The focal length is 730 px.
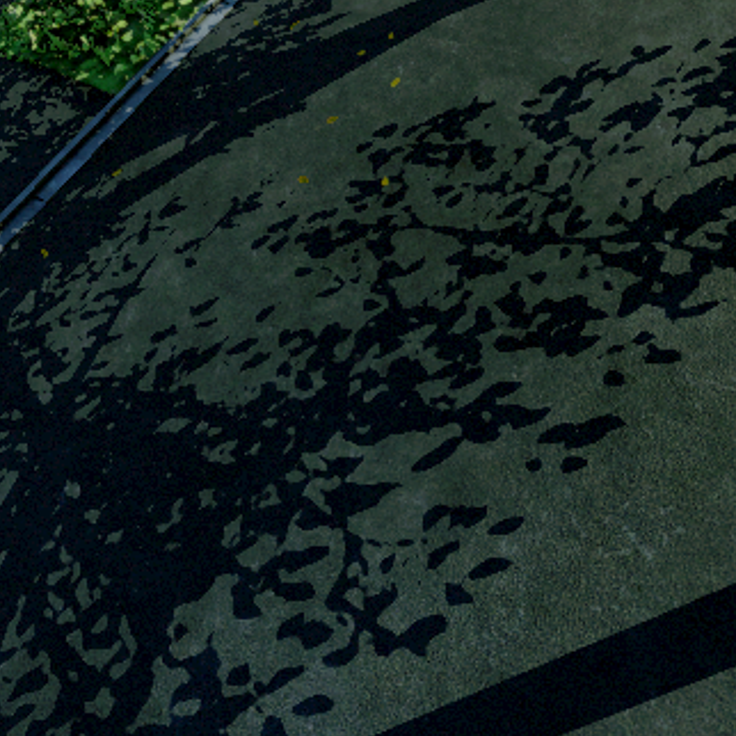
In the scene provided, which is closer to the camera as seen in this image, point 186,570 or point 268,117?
point 186,570

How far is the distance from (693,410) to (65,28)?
7.24m

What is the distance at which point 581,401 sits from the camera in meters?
4.15

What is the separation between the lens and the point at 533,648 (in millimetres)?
3727

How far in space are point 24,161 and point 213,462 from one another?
396 cm

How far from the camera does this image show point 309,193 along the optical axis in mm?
5360

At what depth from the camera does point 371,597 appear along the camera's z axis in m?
4.01

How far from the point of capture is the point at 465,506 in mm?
4075

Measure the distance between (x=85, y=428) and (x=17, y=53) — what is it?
4987mm

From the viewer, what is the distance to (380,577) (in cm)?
404

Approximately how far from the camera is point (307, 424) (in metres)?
4.52

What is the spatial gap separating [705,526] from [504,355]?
4.21 ft

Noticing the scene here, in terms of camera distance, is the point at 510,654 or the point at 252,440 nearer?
the point at 510,654

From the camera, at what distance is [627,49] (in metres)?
5.15

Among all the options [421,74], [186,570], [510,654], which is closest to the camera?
[510,654]

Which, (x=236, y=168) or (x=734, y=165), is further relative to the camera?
(x=236, y=168)

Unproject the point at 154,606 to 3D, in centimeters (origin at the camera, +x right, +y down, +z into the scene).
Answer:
(-119, 127, 429)

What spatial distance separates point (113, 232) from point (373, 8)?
10.1 ft

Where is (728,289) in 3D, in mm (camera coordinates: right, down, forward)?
(1986, -469, 4191)

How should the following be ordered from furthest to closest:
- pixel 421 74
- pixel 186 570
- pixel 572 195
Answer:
1. pixel 421 74
2. pixel 572 195
3. pixel 186 570

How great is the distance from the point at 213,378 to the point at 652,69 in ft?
12.2

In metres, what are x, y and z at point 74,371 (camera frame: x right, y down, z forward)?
(-2.11, 0.00, 5.21)

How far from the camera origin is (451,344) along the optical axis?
14.8ft
